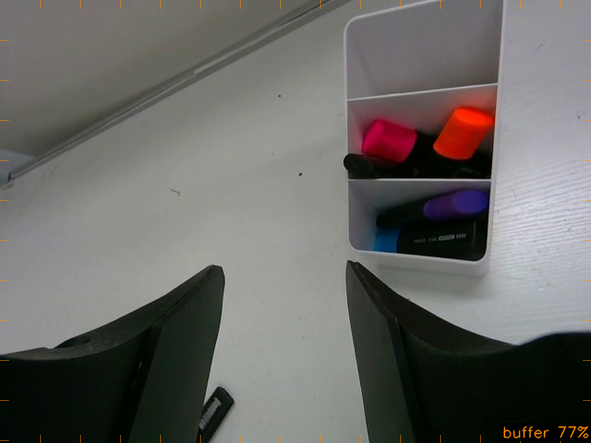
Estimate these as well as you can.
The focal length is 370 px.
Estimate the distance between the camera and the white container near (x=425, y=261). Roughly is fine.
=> The white container near (x=425, y=261) has a depth from the camera of 25 centimeters.
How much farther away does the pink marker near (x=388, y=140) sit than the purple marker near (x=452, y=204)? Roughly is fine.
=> Seen from the camera, the pink marker near (x=388, y=140) lies further off than the purple marker near (x=452, y=204) by about 4 centimeters.
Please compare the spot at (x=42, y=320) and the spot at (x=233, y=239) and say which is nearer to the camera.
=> Between the spot at (x=42, y=320) and the spot at (x=233, y=239), the one closer to the camera is the spot at (x=233, y=239).
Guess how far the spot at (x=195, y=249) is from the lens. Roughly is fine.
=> The photo places the spot at (x=195, y=249) at a depth of 44 centimeters.
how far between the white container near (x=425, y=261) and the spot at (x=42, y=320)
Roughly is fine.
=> Taking depth into account, the white container near (x=425, y=261) and the spot at (x=42, y=320) are 57 centimeters apart.
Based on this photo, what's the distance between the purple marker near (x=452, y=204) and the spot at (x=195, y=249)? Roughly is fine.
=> Straight-line distance, the purple marker near (x=452, y=204) to the spot at (x=195, y=249): 31 centimeters.
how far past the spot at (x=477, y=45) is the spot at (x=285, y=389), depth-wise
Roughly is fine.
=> The extra depth of the spot at (x=285, y=389) over the spot at (x=477, y=45) is 10 centimeters.
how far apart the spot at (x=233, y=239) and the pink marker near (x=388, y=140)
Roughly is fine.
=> Taking depth into account, the spot at (x=233, y=239) and the pink marker near (x=388, y=140) are 22 centimeters apart.
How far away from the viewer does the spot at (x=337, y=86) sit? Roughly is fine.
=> In this image, the depth of the spot at (x=337, y=86) is roughly 40 centimeters.
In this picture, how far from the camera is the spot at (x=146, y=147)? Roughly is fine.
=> The camera depth at the spot at (x=146, y=147) is 54 centimeters.
